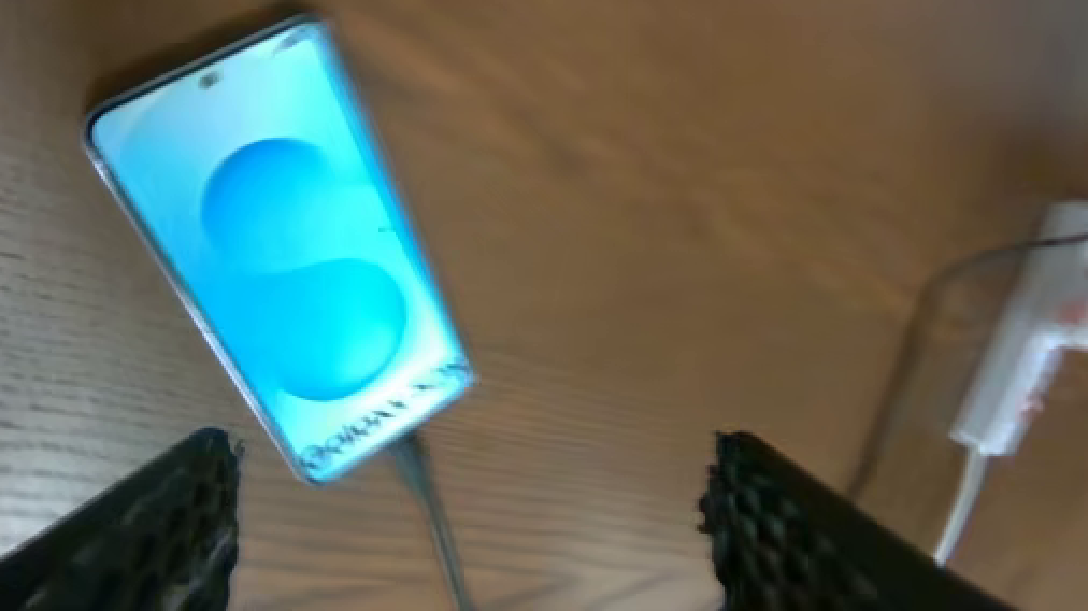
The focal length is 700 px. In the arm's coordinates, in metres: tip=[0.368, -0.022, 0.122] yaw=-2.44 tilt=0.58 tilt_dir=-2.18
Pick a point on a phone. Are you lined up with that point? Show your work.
Phone: pixel (237, 158)
Spot straight below the gripper: (222, 221)
Offset right in the image ~ 0.006 m
Offset up in the image ~ 0.018 m
Image right, in the arm's axes = (cos(yaw), sin(yaw)) = (cos(-2.44), sin(-2.44)) = (-0.764, -0.645)
Image up, in the arm's axes = (-sin(yaw), cos(yaw)) = (0.645, -0.764)
Move = offset right * image right + offset up * image up = 0.006 * (-0.764, -0.645) + 0.018 * (0.645, -0.764) = (0.007, -0.018) m
Target = tip + move = (0.368, -0.022) + (0.007, -0.018) = (0.375, -0.040) m
Distance to move = sqrt(0.007**2 + (-0.018)**2) = 0.019 m
Lined up (within 0.02 m)? 0.019 < 0.02, so yes
